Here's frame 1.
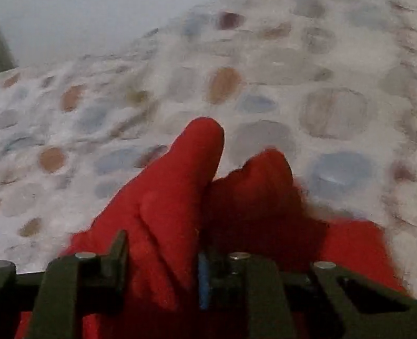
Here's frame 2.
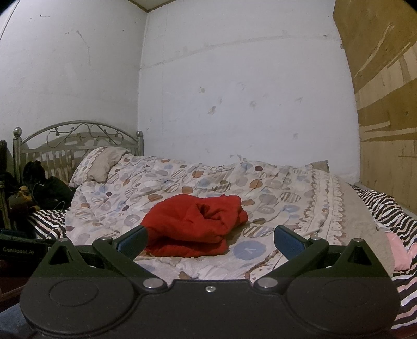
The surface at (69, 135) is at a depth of 1.36 m.
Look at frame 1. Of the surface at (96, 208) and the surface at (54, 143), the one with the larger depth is the surface at (54, 143).
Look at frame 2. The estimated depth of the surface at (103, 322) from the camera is 0.03 m.
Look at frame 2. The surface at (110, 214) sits 0.74 m from the camera.
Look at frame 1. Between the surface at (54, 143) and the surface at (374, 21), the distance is 0.54 m.
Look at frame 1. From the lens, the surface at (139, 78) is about 0.63 m away.
